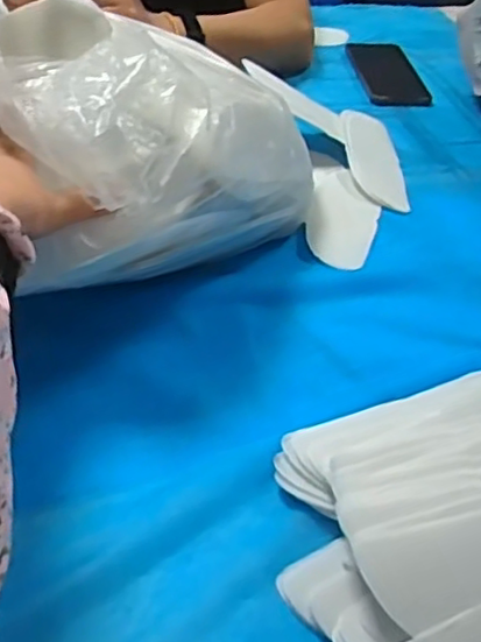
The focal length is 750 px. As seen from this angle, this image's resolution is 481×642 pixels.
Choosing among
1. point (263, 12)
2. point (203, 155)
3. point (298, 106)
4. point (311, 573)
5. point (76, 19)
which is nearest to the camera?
point (311, 573)

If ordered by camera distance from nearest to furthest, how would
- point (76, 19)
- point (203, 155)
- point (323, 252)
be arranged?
1. point (203, 155)
2. point (76, 19)
3. point (323, 252)

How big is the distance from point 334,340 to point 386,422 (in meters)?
0.09

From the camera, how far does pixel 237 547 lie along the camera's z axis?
1.484 ft

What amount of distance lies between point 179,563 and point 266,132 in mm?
304

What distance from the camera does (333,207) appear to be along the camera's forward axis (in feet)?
2.25

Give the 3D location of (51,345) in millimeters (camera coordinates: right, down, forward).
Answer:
(-134, 14, 542)

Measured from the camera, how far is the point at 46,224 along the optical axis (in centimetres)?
43.9

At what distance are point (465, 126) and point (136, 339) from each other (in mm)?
487

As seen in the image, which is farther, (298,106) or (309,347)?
(298,106)

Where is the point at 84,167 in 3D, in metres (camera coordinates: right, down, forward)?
(-0.097, -0.096, 0.452)

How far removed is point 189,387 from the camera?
52.0 centimetres

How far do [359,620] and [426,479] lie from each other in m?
0.08

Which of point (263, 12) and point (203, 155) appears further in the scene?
point (263, 12)

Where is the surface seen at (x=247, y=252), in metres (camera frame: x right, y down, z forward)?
(0.006, -0.061, 0.636)

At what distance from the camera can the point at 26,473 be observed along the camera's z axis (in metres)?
0.46

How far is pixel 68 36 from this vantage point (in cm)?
54.0

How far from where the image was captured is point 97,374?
52.6 centimetres

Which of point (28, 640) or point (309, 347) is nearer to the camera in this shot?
point (28, 640)

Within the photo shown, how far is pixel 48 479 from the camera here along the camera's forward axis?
0.47m

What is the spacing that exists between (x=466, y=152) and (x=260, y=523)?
1.633 feet

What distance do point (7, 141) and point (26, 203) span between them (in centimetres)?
6.5

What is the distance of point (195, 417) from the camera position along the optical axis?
1.647ft
